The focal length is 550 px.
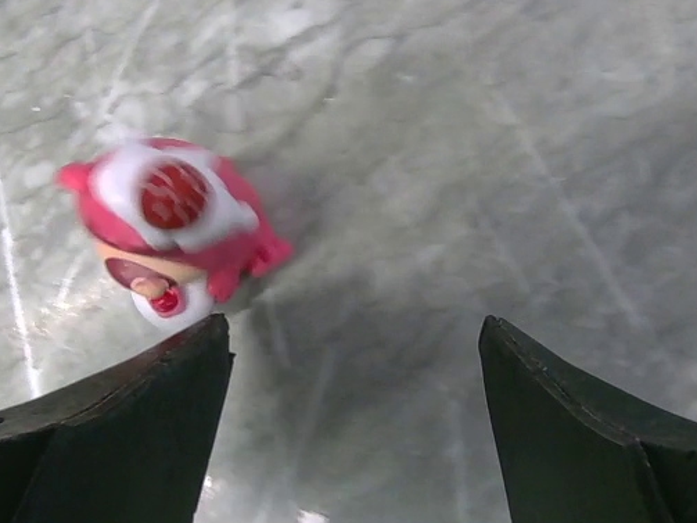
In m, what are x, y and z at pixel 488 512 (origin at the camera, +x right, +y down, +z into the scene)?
(0.043, 0.077, 0.165)

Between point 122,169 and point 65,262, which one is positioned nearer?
point 122,169

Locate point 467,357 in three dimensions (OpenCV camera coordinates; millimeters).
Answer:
(36, 29, 162)

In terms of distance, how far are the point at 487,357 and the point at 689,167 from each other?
0.277 feet

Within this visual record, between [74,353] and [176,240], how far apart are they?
0.246 feet

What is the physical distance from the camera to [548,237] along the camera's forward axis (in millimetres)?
159

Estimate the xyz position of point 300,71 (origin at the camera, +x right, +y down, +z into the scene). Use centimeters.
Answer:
(-1.4, -5.5, 15.9)

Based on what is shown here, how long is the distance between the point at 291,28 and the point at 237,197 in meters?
0.061

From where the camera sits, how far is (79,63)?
16.2 centimetres

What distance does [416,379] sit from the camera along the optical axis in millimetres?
163

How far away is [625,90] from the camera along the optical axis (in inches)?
6.11

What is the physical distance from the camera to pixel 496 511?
0.164 metres

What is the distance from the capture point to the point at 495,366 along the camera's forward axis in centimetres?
13.3

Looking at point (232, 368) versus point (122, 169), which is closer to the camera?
point (122, 169)

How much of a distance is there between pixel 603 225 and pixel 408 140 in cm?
6.3

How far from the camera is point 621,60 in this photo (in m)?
0.155

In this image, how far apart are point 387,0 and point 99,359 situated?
0.137 m

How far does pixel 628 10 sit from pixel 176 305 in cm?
15.2

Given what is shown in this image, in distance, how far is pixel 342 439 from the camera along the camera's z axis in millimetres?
165

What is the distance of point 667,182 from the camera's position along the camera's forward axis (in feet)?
0.513

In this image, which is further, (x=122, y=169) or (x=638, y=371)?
(x=638, y=371)
